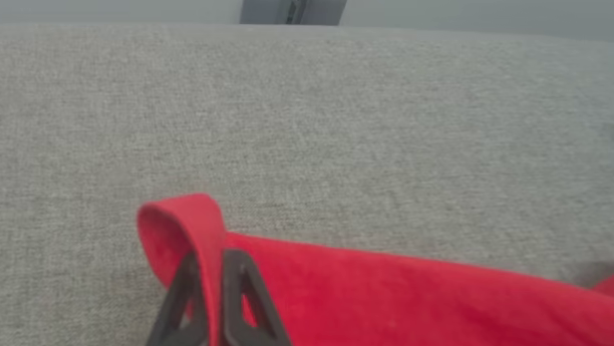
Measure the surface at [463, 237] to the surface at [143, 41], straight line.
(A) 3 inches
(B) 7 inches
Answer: B
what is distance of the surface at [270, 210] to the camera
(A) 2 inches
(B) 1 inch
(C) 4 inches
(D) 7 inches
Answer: D
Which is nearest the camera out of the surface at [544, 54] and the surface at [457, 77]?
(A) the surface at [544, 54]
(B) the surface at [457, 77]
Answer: B
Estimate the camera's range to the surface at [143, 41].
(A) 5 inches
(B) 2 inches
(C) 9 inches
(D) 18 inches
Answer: C
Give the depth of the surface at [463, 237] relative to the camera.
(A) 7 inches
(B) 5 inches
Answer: A
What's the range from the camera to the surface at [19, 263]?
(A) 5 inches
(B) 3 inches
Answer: A
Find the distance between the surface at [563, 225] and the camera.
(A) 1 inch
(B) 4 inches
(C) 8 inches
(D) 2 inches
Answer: C
